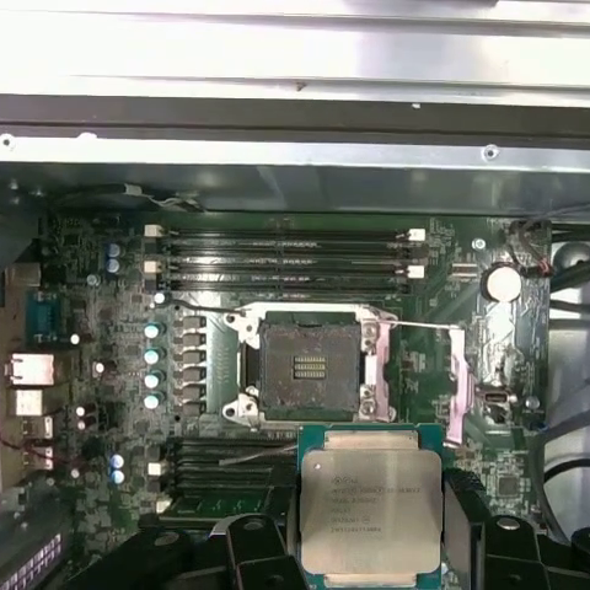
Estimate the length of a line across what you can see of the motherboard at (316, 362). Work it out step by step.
Physical size ≈ 29.0 cm
Opposite edges: (71, 390), (546, 337)
Size in the image = √((546 - 71)² + (390 - 337)²) = 478 px
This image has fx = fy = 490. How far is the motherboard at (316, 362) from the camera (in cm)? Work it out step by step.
Depth = focal length · physical size / size in the image = 490 · 29.0 / 478 = 29.7 cm
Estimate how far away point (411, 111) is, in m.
0.139
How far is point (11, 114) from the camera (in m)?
0.137
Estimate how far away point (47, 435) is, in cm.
27.7
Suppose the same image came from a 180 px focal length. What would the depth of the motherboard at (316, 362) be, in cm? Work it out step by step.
Depth = focal length · physical size / size in the image = 180 · 29.0 / 478 = 10.9 cm
